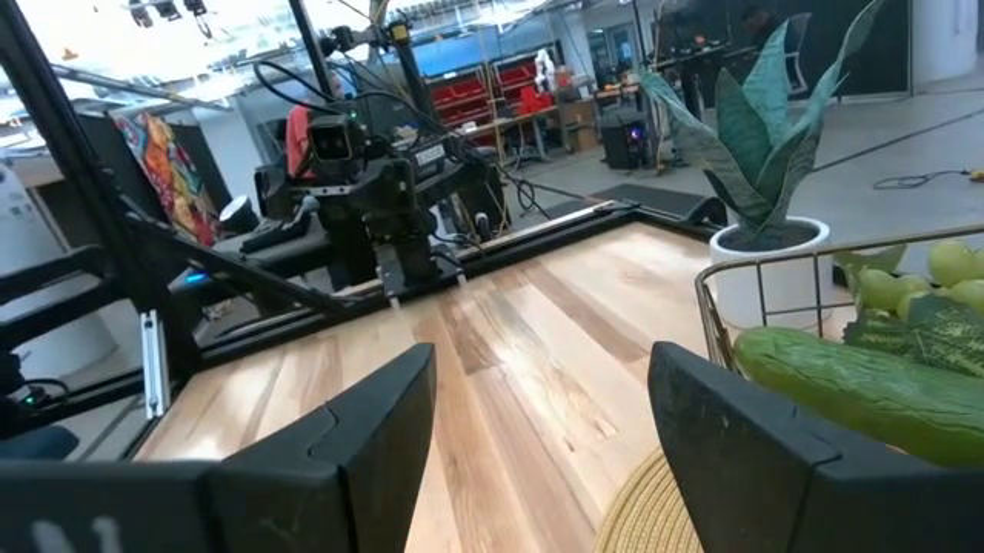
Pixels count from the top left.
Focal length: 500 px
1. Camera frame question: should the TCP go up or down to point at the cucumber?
down
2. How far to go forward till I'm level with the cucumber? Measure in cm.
7.2 cm
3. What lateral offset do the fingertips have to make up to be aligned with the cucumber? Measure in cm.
right: 15.6 cm
